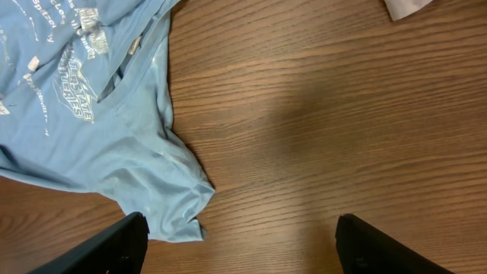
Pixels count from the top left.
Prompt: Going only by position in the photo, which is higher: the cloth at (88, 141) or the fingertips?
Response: the cloth at (88, 141)

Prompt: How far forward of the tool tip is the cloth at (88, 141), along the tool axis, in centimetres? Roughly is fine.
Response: 27

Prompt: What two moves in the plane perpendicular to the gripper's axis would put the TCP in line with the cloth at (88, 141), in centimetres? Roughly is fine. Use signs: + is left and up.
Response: 24, -9

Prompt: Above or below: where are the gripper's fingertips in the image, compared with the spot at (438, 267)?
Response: above

